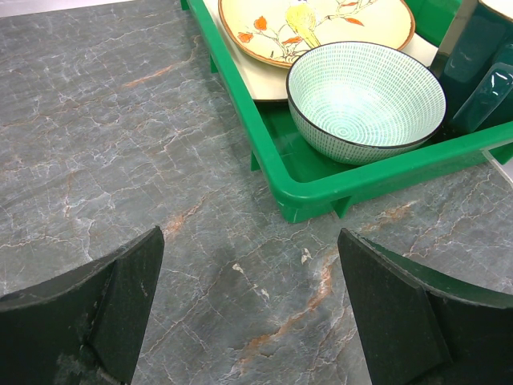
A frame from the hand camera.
Which object is more distant from the gripper's fingertips, the green tray located at (310, 186) or the patterned bowl located at (365, 103)?
=> the patterned bowl
Which horizontal direction does the painted plate located at (275, 31) take toward the patterned bowl located at (365, 103) in this image, right or left?
=> right
To land on the patterned bowl located at (365, 103), should the painted plate located at (275, 31) move up or down on screen?
=> down
Is the painted plate located at (275, 31) closer to the camera than the green tray located at (310, 186)? Answer closer if so, farther if not.
=> farther
